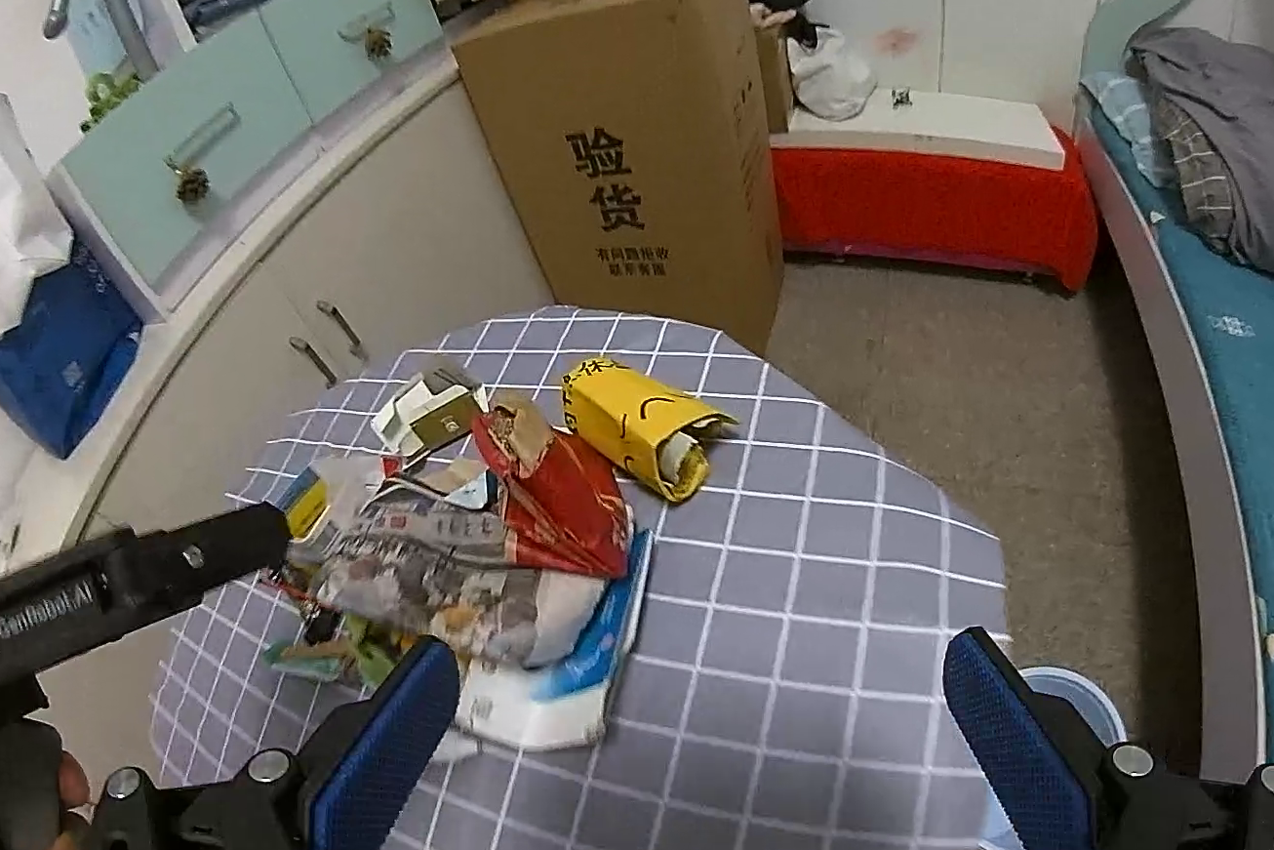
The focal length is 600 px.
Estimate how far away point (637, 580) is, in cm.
28.5
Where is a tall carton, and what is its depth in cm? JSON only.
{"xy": [640, 129], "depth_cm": 87.1}
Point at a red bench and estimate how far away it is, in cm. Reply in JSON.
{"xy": [923, 188], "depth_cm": 116.8}
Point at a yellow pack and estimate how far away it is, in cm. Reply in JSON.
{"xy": [640, 425], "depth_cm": 29.9}
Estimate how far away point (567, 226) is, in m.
1.087
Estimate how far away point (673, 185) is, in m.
0.963
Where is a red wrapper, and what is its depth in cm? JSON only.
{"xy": [564, 501], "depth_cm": 24.7}
